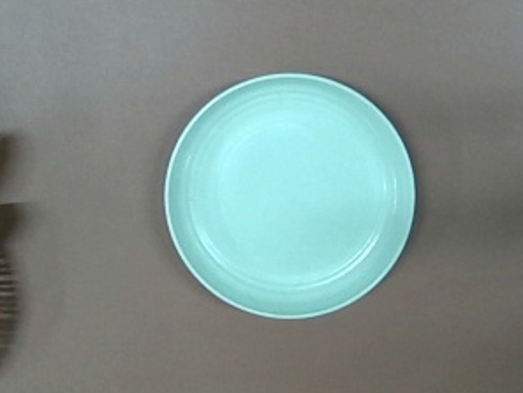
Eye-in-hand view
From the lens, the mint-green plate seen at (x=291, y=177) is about 22in away.
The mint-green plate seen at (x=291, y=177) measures 8in across.
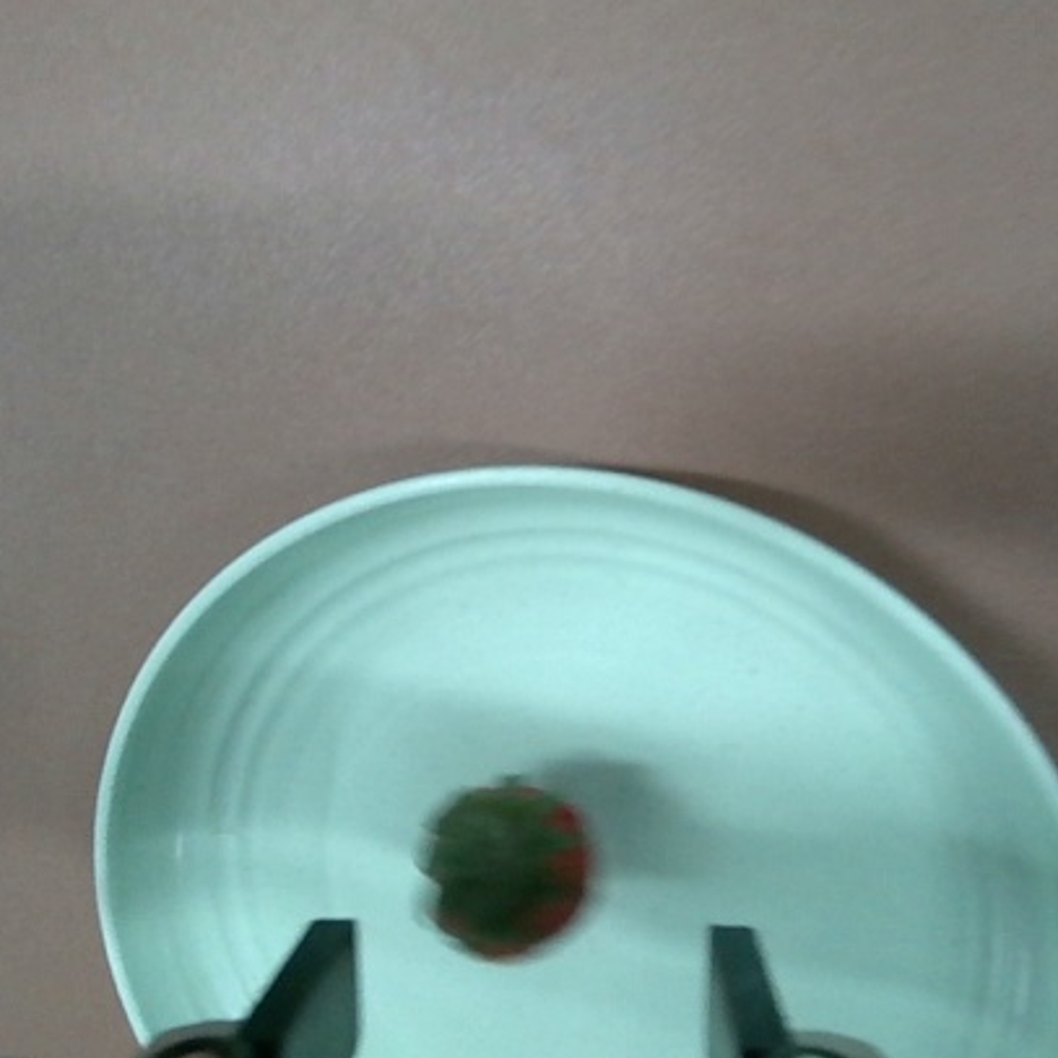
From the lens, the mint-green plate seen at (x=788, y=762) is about 8in away.
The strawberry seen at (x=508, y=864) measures 1in across.
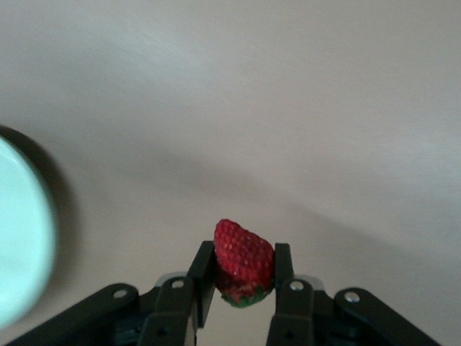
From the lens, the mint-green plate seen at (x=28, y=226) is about 11in away.
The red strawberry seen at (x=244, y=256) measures 1in across.
